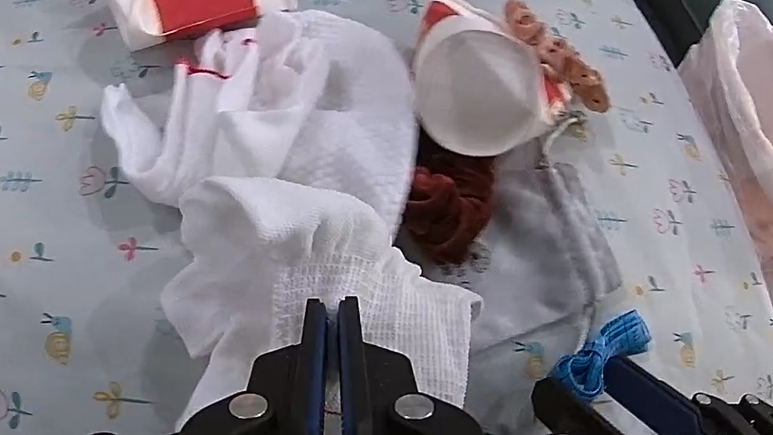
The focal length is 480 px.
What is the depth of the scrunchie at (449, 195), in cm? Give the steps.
True span ≈ 4.3 cm
Edge pixels: (438, 261), (459, 155)
Span in the image = √((459 - 438)² + (261 - 155)²) = 108 px
Depth = focal length · true span / span in the image = 480 · 4.3 / 108 = 19.1 cm
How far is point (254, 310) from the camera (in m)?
0.137
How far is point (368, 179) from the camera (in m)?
0.172
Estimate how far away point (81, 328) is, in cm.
16.7
